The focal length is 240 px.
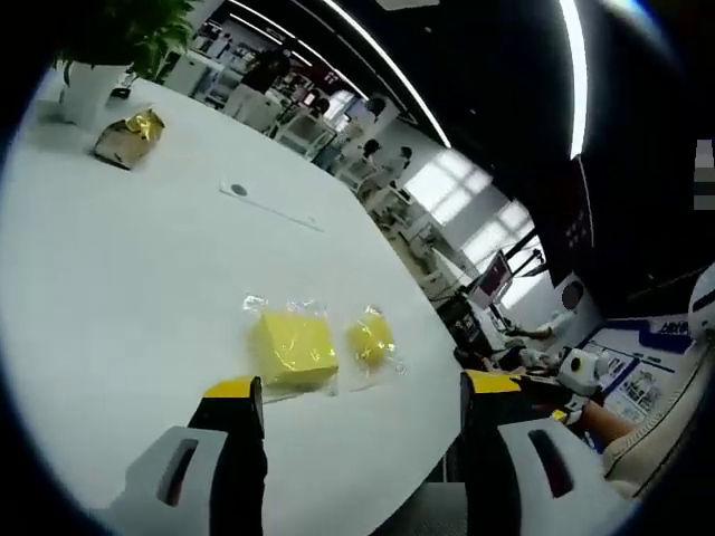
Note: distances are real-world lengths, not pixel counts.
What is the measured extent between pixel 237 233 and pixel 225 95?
2.81m

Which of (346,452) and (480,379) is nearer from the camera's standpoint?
(480,379)

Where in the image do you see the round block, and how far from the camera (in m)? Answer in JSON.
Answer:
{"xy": [371, 337], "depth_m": 0.360}

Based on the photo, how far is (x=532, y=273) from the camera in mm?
1476

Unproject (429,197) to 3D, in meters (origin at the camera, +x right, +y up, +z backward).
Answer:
(1.602, 1.704, -5.325)

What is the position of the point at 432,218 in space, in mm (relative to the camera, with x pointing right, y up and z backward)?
(1604, 1142, -5150)

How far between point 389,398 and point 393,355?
0.355ft

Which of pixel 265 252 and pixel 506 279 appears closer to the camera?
pixel 265 252

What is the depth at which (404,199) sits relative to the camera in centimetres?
486.0

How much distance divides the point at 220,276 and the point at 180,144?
0.38 metres

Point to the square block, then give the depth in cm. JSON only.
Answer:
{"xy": [294, 350], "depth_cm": 23.2}

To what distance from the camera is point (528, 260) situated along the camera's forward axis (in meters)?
1.61

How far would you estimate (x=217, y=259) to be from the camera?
0.28 m

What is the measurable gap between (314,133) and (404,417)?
291.1cm

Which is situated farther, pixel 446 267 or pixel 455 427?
pixel 446 267

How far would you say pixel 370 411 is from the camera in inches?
11.52

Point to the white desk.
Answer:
(111,290)

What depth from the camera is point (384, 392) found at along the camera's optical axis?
0.34 m

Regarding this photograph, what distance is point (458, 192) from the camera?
496.9 centimetres

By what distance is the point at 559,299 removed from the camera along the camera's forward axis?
133.21 inches
